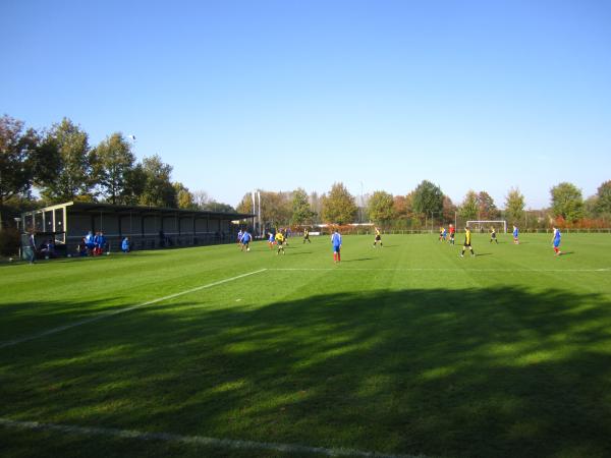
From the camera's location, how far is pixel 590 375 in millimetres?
5586

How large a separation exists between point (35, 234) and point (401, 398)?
32420 mm

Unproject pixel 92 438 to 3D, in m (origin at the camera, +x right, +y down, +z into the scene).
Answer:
(-1.95, 1.91, 4.07)

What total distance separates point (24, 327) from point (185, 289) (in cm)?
521

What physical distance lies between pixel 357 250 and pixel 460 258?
9161 millimetres

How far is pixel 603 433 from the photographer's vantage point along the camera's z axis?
4059 mm

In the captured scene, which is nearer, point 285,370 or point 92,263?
point 285,370

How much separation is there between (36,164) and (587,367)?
4591 cm

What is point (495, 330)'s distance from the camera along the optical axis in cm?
797

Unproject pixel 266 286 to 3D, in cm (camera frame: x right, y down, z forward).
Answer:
(-123, 181, 1405)

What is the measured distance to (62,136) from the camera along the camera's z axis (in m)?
54.8

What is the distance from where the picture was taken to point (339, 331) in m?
8.05

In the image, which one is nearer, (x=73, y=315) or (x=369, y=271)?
(x=73, y=315)

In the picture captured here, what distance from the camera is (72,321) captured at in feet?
30.3

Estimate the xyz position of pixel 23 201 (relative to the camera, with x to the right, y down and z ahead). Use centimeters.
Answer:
(-4286, -426, 6794)

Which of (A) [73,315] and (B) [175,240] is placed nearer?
(A) [73,315]

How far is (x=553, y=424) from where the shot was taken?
4.22m

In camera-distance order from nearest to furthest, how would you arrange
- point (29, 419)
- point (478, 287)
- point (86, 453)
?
1. point (86, 453)
2. point (29, 419)
3. point (478, 287)

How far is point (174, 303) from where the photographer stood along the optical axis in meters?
11.1

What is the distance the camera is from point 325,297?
11742 millimetres

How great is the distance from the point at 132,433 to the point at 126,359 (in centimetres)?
255

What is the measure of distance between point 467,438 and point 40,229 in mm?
43255

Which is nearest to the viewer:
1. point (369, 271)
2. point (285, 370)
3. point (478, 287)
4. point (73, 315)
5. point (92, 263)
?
point (285, 370)
